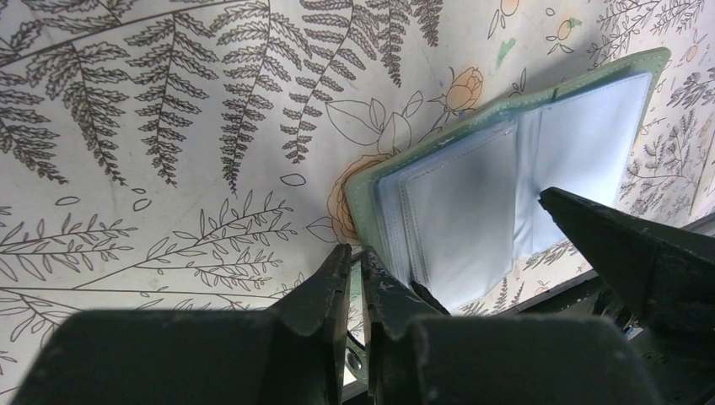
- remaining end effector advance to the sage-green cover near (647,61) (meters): 0.100
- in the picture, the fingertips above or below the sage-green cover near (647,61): below
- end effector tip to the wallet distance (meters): 0.046
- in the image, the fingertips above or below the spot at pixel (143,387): above
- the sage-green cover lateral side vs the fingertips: right
